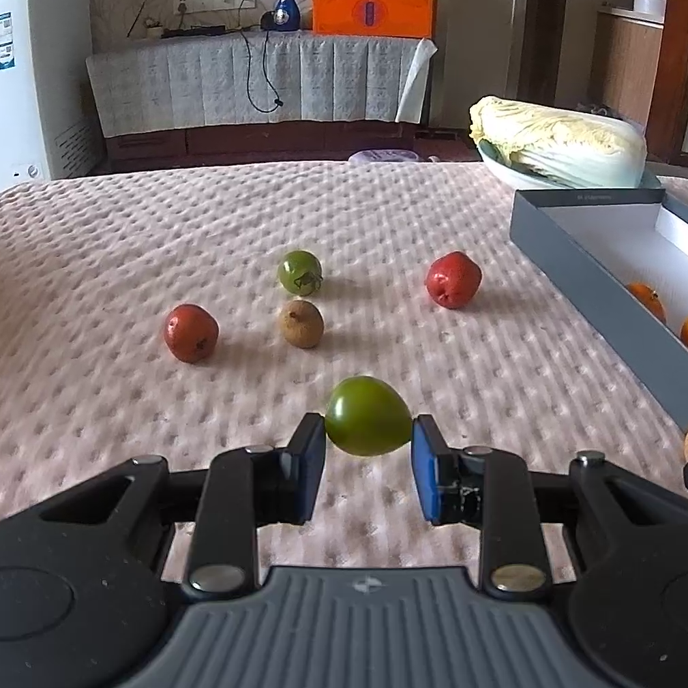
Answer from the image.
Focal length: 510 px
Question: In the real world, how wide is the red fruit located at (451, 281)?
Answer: Roughly 3.3 cm

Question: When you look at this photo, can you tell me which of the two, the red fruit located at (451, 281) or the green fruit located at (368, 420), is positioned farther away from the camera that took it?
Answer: The red fruit

